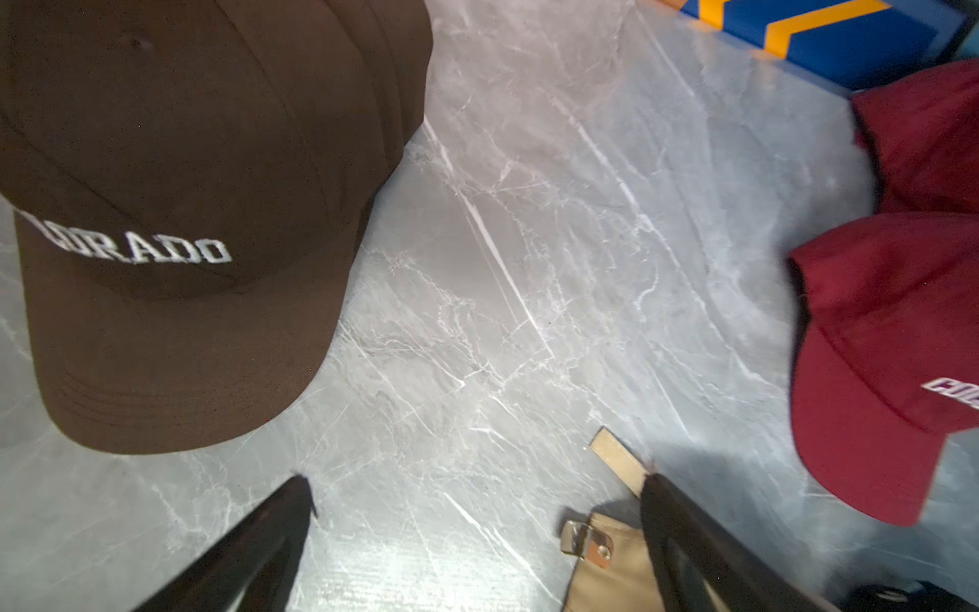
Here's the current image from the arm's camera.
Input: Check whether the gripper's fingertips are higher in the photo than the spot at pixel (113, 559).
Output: yes
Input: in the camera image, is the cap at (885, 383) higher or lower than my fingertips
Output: higher
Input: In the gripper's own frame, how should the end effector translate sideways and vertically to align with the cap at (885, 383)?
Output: right by 0.313 meters; down by 0.084 meters
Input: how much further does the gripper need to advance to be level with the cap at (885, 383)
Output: approximately 0.145 meters
